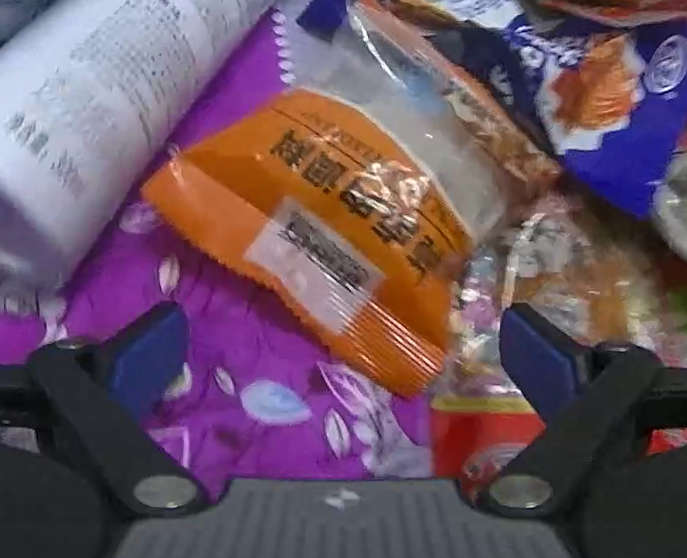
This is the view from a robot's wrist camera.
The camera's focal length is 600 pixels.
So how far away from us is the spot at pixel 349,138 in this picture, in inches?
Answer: 6.8 in
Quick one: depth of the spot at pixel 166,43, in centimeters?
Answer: 16.2 cm
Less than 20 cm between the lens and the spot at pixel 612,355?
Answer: yes
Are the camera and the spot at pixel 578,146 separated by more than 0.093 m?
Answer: yes
